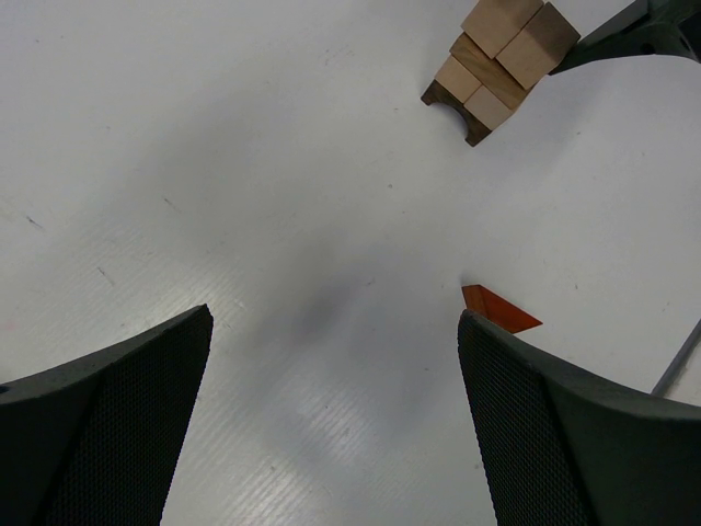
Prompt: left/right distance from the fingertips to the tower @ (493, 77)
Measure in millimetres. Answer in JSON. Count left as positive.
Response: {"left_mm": -100}

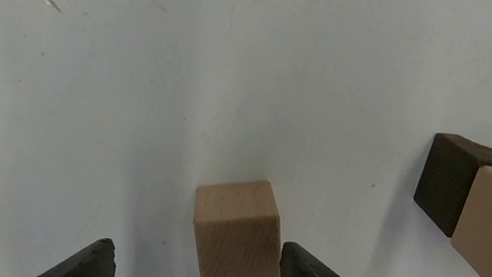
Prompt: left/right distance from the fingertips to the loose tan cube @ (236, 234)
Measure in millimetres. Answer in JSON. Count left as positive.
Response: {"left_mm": -14}

